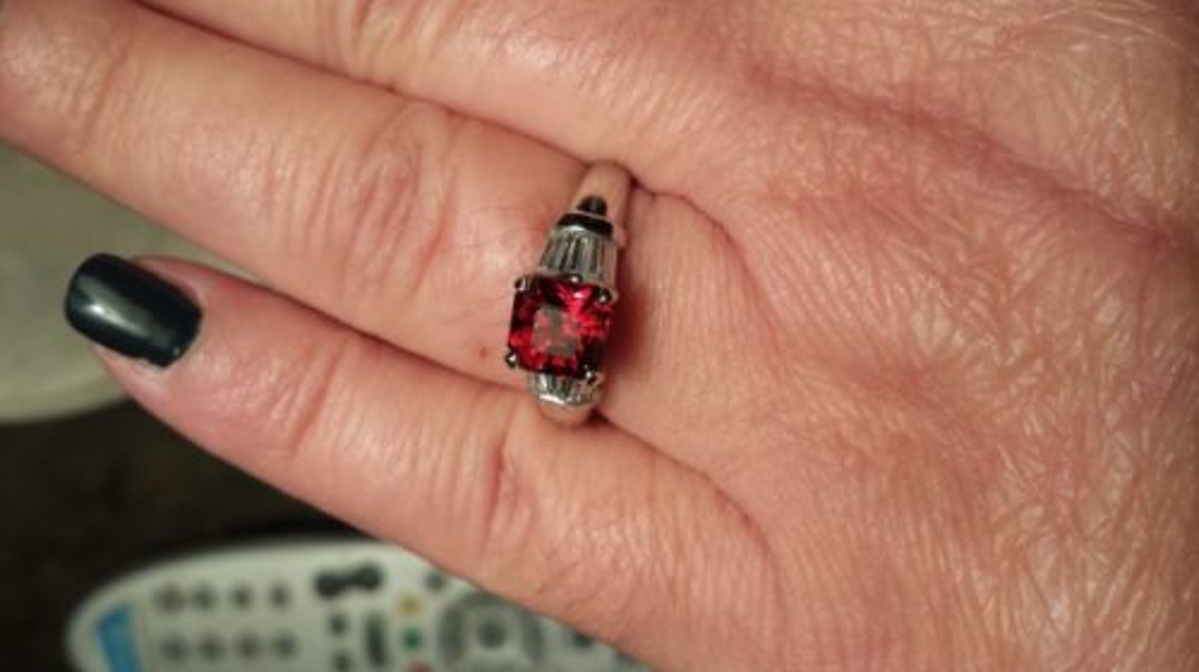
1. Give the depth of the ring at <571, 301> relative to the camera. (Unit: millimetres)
The ring at <571, 301> appears at a camera distance of 150 millimetres.
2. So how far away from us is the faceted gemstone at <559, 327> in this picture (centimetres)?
The estimated depth of the faceted gemstone at <559, 327> from the camera is 15.1 centimetres.
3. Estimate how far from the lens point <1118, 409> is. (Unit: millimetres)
Point <1118, 409> appears at a camera distance of 149 millimetres.
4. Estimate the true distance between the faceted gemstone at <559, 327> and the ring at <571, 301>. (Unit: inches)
From the faceted gemstone at <559, 327> to the ring at <571, 301> it is 0.1 inches.
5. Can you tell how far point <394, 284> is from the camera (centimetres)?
In this image, the depth of point <394, 284> is roughly 16.4 centimetres.
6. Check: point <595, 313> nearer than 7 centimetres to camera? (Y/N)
N.
